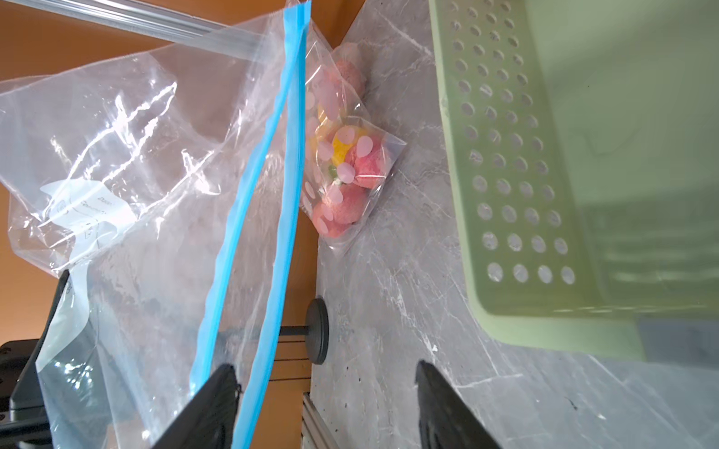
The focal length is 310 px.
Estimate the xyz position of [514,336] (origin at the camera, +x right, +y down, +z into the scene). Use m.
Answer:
(0.062, 0.042, 0.137)

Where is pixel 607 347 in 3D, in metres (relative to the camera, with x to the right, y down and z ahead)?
(0.076, 0.035, 0.107)

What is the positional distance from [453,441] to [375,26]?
53.6 centimetres

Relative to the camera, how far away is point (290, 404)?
0.674 m

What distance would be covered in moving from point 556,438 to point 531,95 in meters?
0.198

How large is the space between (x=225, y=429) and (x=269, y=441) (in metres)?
0.696

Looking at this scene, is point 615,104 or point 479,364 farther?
point 479,364

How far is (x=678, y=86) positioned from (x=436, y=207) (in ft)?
0.597

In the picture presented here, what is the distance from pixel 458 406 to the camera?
0.080 metres

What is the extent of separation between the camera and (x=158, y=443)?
6.4cm

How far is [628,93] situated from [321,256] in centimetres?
53.8

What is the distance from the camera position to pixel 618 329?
105mm

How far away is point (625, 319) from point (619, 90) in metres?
0.135

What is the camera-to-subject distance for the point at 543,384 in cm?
21.4

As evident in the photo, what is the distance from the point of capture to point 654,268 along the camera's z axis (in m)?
0.166

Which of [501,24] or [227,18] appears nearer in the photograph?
[501,24]

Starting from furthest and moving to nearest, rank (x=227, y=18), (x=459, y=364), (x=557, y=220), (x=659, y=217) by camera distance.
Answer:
1. (x=227, y=18)
2. (x=459, y=364)
3. (x=557, y=220)
4. (x=659, y=217)

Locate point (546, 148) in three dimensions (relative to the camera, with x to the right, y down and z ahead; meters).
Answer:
(0.115, -0.045, 0.205)

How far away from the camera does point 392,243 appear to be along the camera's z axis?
39.3 centimetres

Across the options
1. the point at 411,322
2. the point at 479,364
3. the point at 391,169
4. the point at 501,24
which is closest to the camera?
the point at 501,24

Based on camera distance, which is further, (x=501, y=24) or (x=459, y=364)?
(x=459, y=364)

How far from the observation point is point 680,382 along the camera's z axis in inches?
6.28

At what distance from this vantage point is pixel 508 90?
20.6 centimetres
